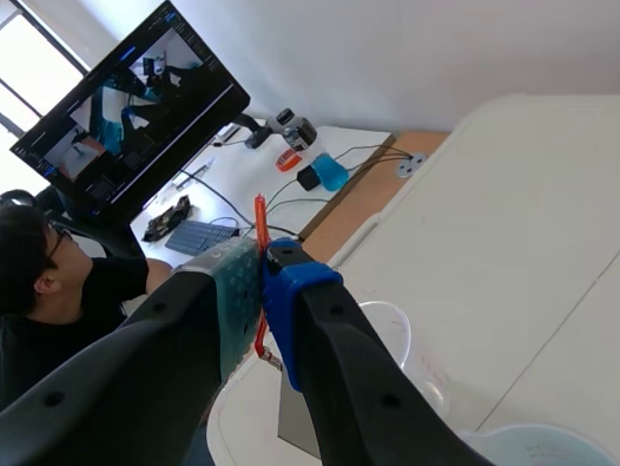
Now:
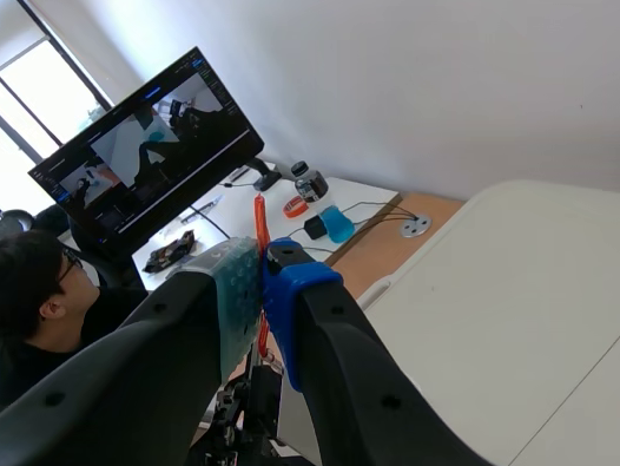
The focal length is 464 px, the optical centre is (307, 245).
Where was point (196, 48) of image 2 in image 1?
[167, 1]
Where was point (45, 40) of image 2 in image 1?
[18, 14]
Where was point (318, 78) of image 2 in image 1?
[297, 18]
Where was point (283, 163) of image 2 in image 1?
[271, 115]
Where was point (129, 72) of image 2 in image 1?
[108, 40]
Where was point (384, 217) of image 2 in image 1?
[378, 159]
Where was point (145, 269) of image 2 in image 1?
[144, 239]
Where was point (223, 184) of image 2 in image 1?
[212, 144]
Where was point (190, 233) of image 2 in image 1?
[185, 198]
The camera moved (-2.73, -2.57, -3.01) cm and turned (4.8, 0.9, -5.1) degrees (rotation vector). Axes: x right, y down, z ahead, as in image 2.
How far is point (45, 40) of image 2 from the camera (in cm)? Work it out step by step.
Match in image 1: (18, 14)
Lens distortion: small
With the camera's turn undone = (18, 14) rotated by (-4.8, -0.9, 5.1) degrees = (39, 35)
Shift in x = 39 - 45 = -6 px, too small to triangulate
Depth ~ 302.5 cm
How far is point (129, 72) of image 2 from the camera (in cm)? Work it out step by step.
Match in image 1: (108, 40)
Lens distortion: small
With the camera's turn undone = (108, 40) rotated by (-4.8, -0.9, 5.1) degrees = (123, 67)
Shift in x = 123 - 129 = -6 px, too small to triangulate
Depth ~ 295.0 cm
